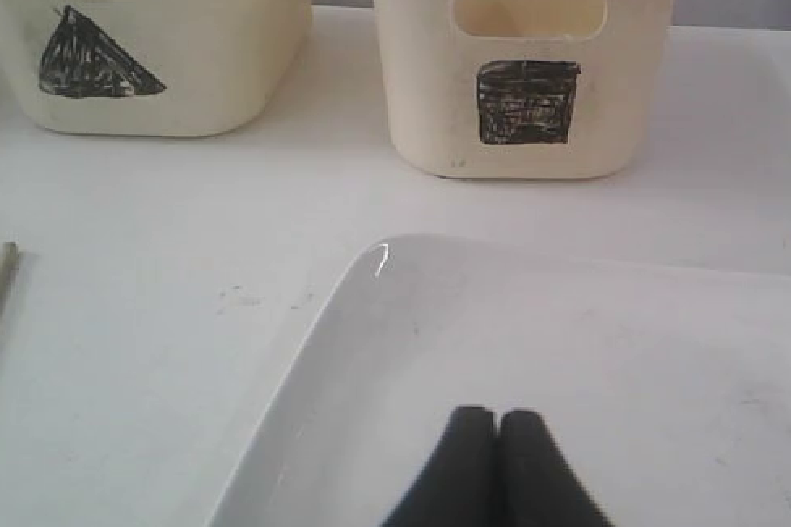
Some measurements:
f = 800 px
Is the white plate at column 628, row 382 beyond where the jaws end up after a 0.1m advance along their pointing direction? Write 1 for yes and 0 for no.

1

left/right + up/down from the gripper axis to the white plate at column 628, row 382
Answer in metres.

right 0.062; down 0.108

